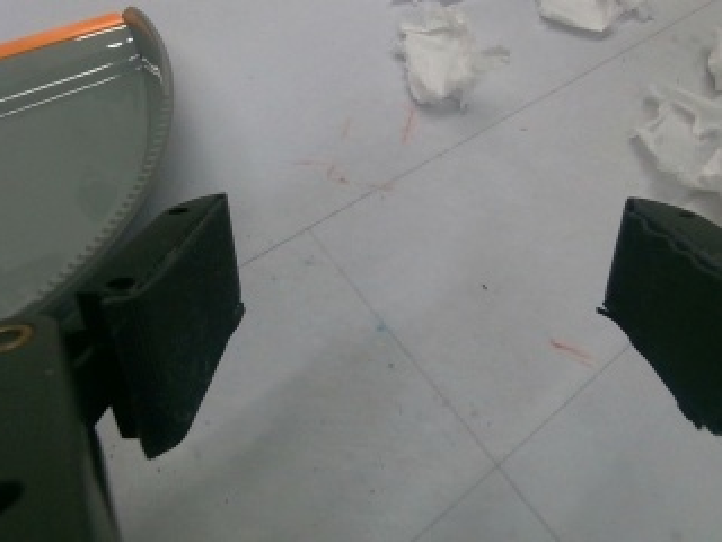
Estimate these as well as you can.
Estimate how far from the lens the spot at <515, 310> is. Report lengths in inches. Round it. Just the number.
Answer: 6
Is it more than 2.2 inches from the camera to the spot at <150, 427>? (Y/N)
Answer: Y.
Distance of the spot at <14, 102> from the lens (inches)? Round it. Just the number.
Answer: 7
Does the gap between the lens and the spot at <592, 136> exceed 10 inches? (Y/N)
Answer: N.
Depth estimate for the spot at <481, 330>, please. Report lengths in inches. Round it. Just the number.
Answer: 6
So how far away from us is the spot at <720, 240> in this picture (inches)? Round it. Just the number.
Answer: 3
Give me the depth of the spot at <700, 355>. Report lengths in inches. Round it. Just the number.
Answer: 3
